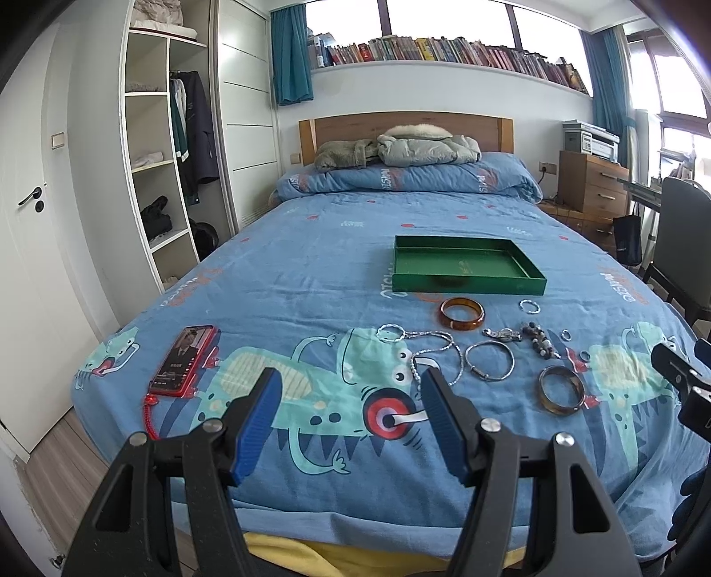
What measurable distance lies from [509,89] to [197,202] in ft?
7.54

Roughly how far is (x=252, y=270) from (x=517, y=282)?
22.82 inches

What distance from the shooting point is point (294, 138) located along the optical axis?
5.978 feet

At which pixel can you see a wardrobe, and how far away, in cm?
[169,156], 97.7 cm

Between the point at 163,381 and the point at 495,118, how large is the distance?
219.6cm

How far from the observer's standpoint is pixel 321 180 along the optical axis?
1427 mm

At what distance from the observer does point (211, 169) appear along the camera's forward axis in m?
1.23

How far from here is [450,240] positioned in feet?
2.04

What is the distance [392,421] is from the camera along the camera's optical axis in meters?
0.28

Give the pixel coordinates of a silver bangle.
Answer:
[490, 366]

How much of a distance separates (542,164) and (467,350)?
2.09 metres

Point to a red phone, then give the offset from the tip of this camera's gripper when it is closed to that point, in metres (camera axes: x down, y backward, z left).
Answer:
(185,360), offset (0.065, -0.249, 0.272)

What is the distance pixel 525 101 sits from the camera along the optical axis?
1.30m

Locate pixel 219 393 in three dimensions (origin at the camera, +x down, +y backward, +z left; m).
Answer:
(0.127, -0.323, 0.179)

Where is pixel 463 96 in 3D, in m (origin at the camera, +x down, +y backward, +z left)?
(-1.442, -1.422, -0.792)

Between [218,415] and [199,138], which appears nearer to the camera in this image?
[218,415]

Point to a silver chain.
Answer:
(426, 351)

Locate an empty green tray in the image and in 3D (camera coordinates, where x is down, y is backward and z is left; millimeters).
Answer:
[525,279], at (-35, -419, -312)

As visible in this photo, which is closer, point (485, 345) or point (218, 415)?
point (218, 415)

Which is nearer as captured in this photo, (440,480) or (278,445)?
(440,480)

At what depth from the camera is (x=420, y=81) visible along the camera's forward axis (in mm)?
1430

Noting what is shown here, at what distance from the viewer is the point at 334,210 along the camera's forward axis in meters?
1.08

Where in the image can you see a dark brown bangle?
[562, 390]
